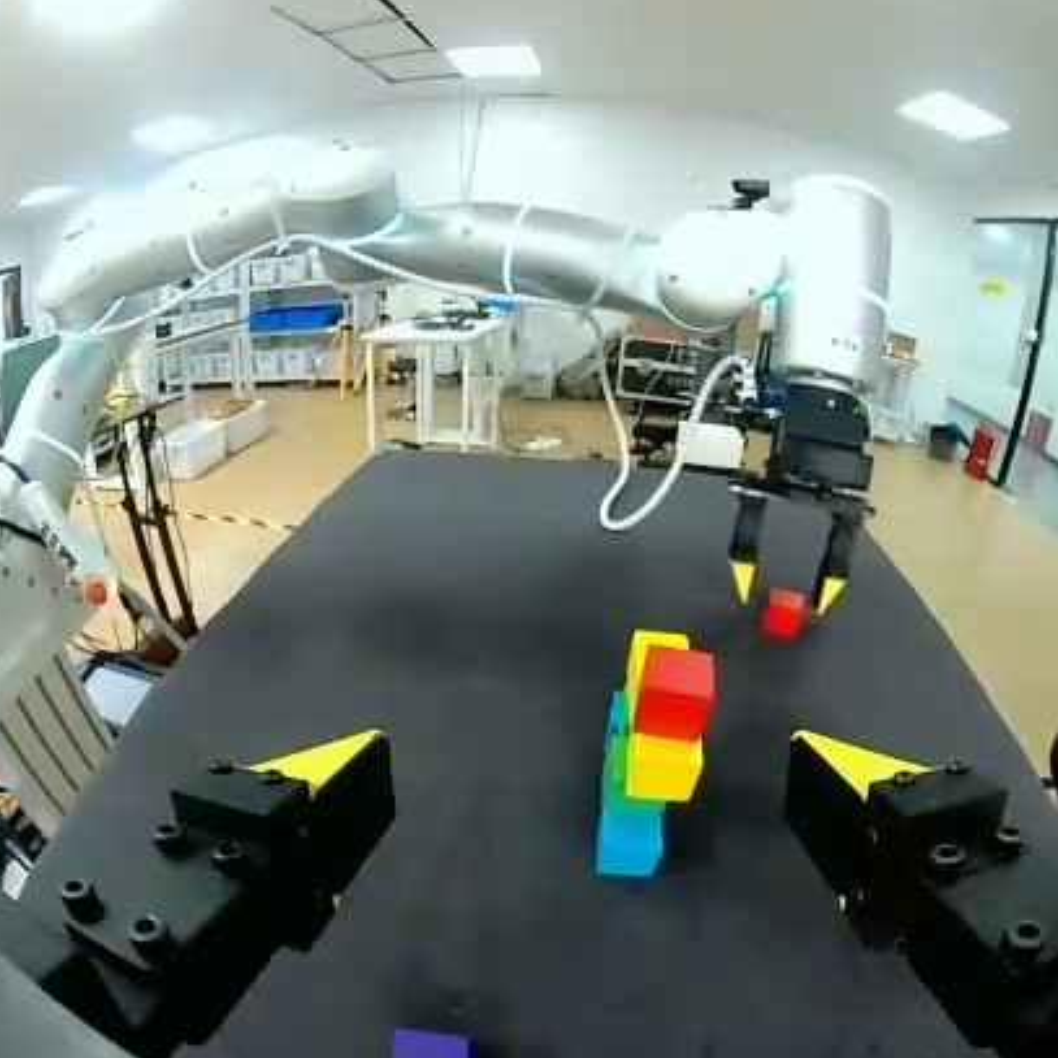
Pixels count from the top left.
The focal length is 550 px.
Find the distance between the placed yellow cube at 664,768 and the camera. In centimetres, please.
around 22.6 cm

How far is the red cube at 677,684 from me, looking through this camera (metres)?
around 0.222 m

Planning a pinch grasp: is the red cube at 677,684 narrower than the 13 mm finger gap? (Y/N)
N

